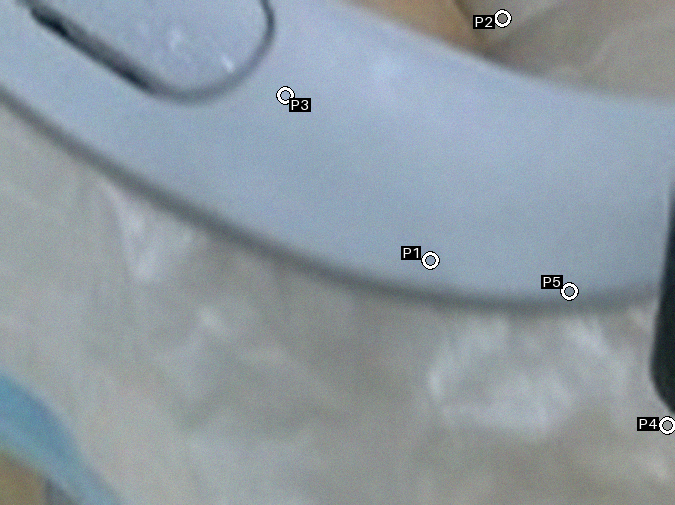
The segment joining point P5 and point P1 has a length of 0.017 m.
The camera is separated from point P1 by 0.141 m.
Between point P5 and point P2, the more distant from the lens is point P2.
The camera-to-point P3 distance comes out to 0.146 m.
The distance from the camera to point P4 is 0.157 m.
